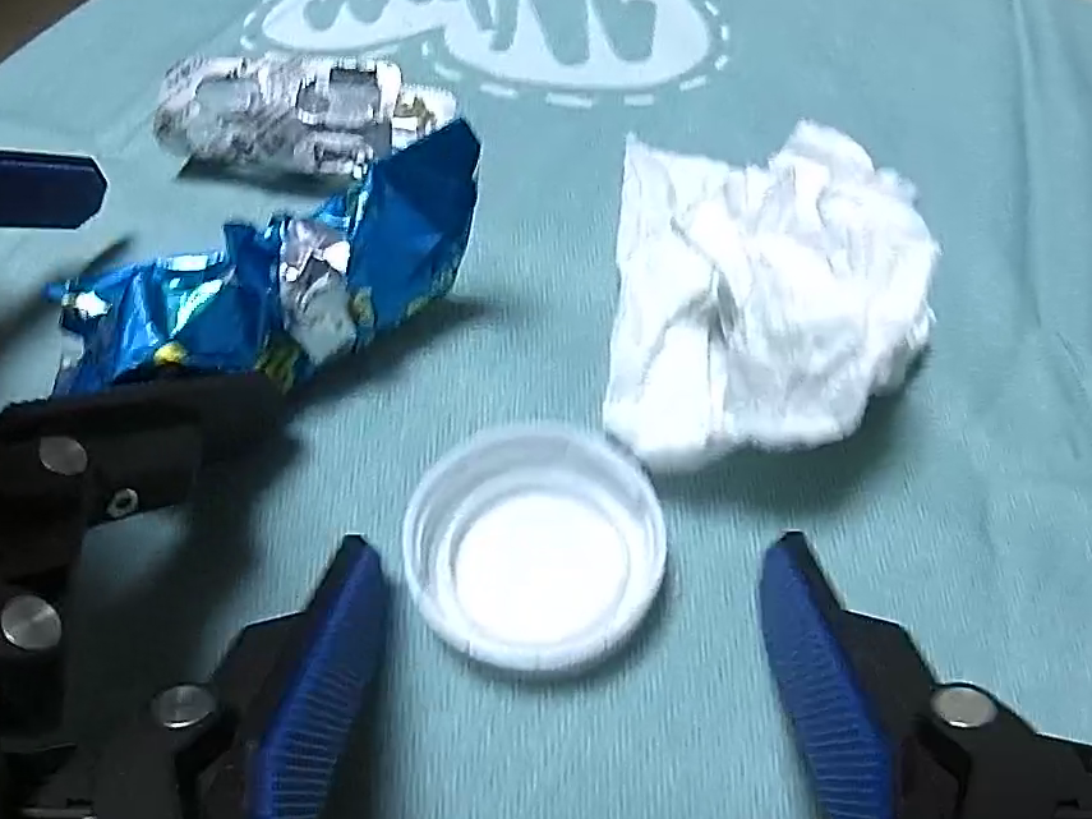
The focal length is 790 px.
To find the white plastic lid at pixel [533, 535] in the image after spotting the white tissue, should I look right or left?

Left

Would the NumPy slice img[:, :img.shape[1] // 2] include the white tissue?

No

